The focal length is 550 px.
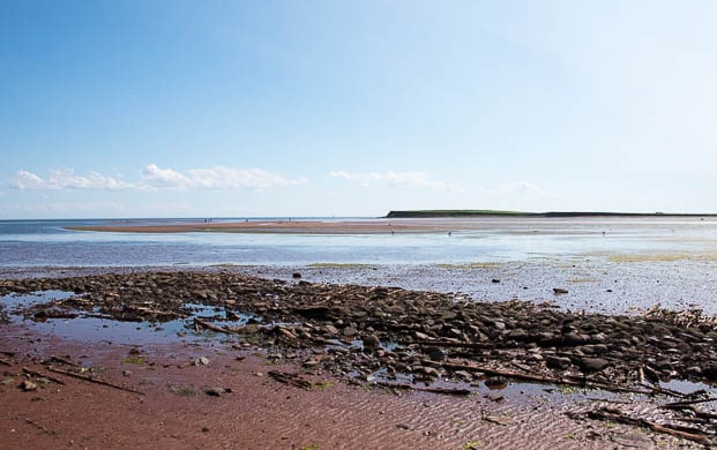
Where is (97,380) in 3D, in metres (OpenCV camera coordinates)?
(-5.23, 3.12, 11.18)

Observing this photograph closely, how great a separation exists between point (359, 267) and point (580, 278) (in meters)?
12.5

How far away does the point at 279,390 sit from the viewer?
424 inches

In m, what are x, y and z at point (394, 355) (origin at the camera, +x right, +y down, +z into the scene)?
(0.85, 3.11, 13.08)

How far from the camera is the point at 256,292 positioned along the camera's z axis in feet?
74.0

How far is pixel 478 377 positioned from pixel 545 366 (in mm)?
1732

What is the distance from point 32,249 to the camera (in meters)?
50.2

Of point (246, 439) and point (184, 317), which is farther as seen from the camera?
point (184, 317)

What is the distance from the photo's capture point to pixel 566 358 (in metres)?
12.4

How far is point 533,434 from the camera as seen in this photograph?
8.64 m

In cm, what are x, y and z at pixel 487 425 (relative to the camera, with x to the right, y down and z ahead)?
(212, 328, 901)

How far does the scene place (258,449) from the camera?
8.04 m

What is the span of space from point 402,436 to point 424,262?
28.4 meters

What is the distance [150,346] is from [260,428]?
670 centimetres

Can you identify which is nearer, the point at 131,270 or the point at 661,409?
the point at 661,409

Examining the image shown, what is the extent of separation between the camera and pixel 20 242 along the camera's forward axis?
62342 mm

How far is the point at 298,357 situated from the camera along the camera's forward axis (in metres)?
13.2

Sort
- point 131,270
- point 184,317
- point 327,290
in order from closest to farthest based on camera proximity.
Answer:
1. point 184,317
2. point 327,290
3. point 131,270

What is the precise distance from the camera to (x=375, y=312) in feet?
57.6

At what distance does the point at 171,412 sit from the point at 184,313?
9.51 m

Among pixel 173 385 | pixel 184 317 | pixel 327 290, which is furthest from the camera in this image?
pixel 327 290

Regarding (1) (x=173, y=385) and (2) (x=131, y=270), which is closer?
(1) (x=173, y=385)

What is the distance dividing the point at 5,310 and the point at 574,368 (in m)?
18.3
